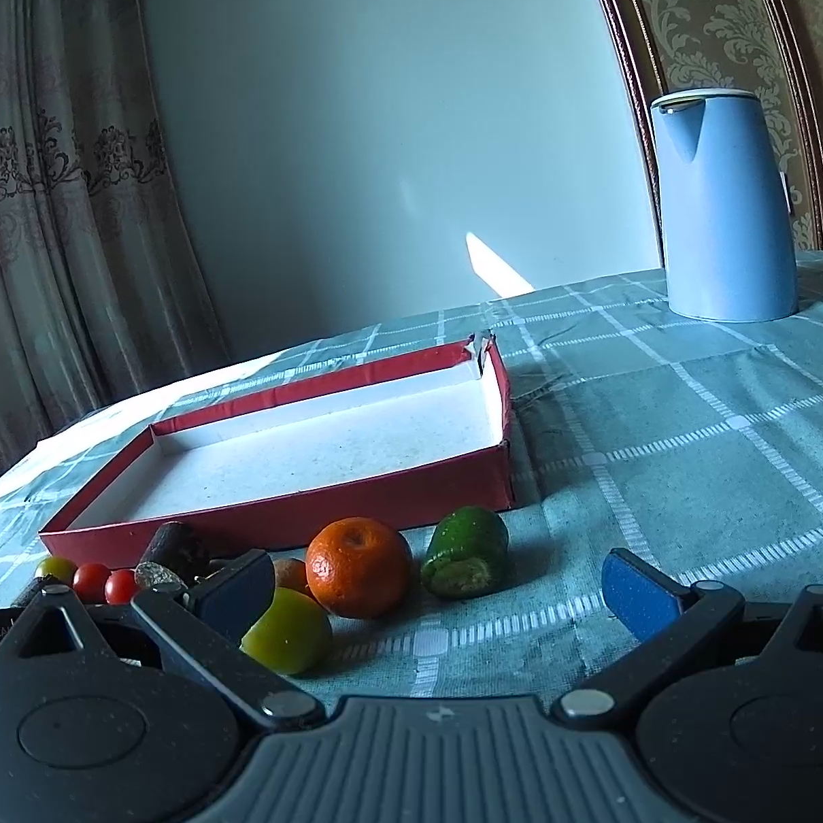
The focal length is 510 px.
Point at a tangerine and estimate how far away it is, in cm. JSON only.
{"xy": [359, 564], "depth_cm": 18.7}
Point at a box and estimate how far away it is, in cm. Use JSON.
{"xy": [400, 441], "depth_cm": 33.8}
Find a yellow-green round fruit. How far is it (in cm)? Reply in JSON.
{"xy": [287, 641], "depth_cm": 16.5}
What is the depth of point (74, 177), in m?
0.834
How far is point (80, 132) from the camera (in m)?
0.874
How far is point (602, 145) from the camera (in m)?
0.905
